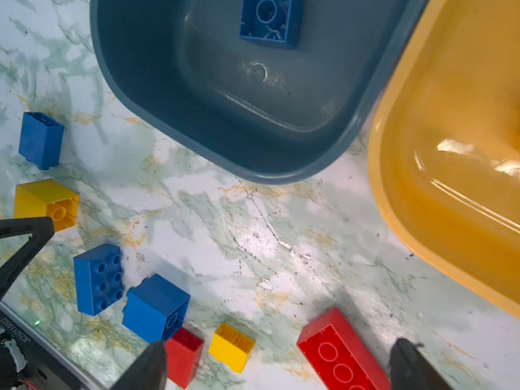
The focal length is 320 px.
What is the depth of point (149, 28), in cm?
21.3
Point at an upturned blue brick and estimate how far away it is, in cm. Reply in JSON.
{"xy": [271, 13], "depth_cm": 19.7}
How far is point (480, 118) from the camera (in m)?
0.178
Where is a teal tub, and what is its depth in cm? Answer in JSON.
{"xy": [190, 106], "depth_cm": 21.2}
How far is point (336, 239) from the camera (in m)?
0.219
